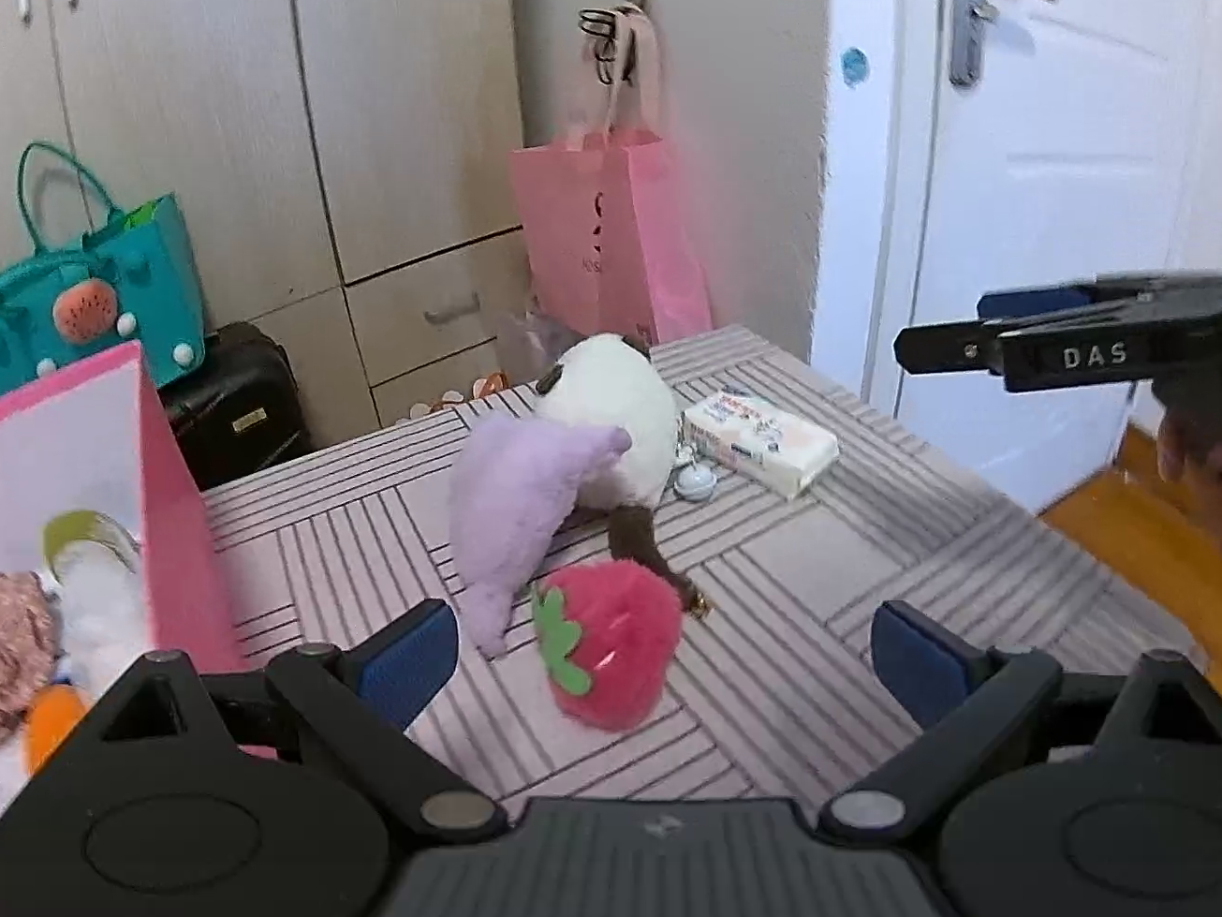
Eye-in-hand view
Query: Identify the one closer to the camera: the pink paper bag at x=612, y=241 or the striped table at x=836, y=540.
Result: striped table
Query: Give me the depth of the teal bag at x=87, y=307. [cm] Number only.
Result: 57.5
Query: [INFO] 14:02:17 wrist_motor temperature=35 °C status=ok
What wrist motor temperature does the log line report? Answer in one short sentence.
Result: The log reports a wrist motor temperature of 35 °C.
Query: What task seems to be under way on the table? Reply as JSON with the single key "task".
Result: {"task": "picking up plush toys from the table, perhaps to put them in the pink container"}
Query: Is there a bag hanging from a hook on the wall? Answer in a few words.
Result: Yes, there is.
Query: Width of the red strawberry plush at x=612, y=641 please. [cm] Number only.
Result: 5.1
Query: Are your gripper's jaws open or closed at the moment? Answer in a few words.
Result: Open.
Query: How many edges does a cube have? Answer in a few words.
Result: Twelve edges.
